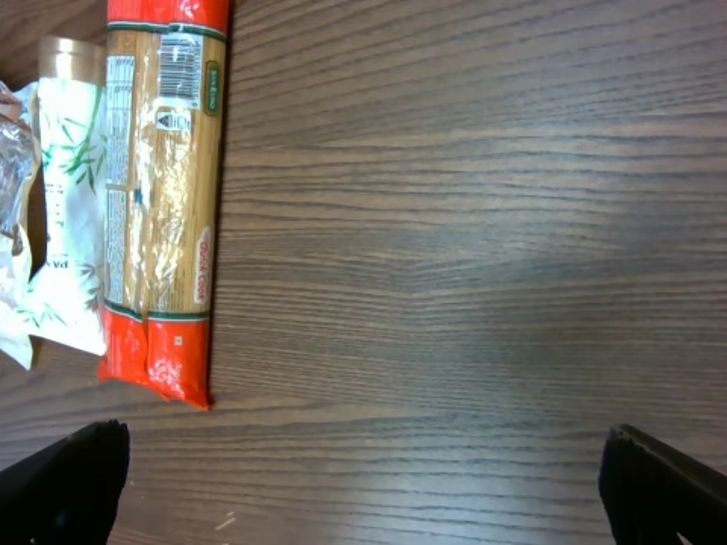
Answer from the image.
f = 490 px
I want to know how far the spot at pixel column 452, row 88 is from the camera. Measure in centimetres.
27.6 centimetres

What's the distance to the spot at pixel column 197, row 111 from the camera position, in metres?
0.306 metres

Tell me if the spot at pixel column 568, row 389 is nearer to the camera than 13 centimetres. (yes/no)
no

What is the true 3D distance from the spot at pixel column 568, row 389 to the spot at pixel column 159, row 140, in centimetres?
28.4 centimetres

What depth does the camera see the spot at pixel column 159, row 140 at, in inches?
12.1 inches

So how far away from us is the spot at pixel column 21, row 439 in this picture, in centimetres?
42.4 centimetres

